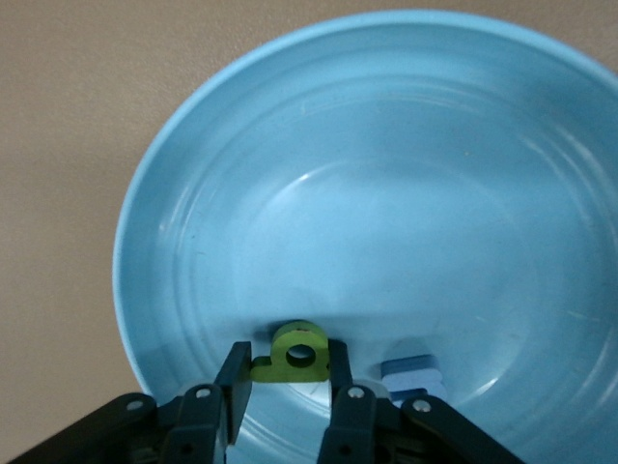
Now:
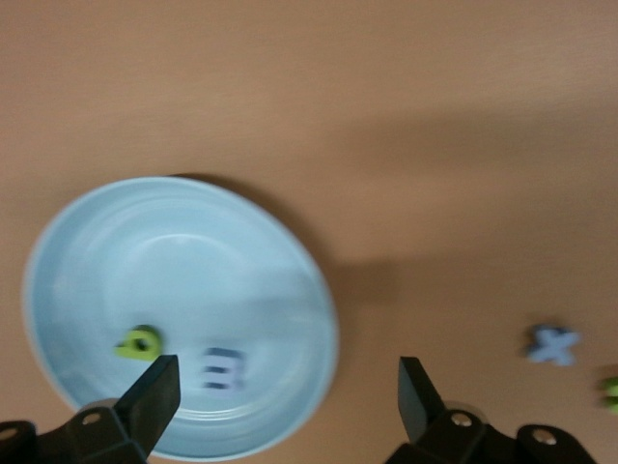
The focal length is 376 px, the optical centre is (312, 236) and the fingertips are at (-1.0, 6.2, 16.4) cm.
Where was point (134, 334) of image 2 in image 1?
[287, 339]
